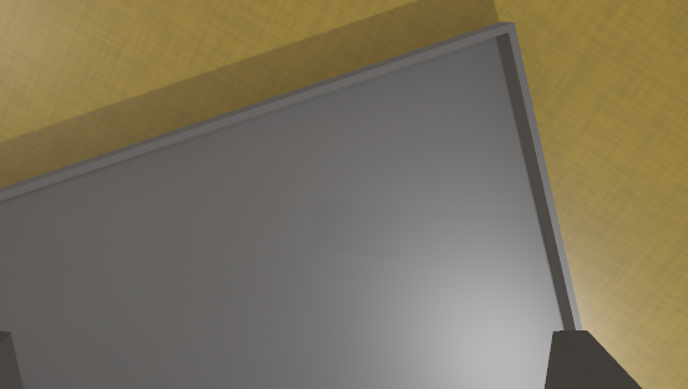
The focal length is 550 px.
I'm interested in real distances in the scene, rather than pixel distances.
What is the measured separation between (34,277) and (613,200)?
0.221m

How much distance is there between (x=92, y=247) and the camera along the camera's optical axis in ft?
0.671

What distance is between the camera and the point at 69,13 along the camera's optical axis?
182 mm

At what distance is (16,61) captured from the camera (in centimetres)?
18.6

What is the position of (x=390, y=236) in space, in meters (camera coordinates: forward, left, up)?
(0.206, -0.018, -0.016)

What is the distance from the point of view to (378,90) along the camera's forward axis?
0.622 ft

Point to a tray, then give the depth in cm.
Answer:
(278, 286), 21.1 cm

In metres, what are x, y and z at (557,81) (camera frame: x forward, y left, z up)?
(0.193, -0.075, 0.040)

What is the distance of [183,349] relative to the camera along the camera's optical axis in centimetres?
21.9

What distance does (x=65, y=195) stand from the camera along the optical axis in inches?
7.79

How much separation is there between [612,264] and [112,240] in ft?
0.628

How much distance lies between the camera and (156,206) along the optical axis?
200 millimetres

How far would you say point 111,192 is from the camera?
19.8 centimetres
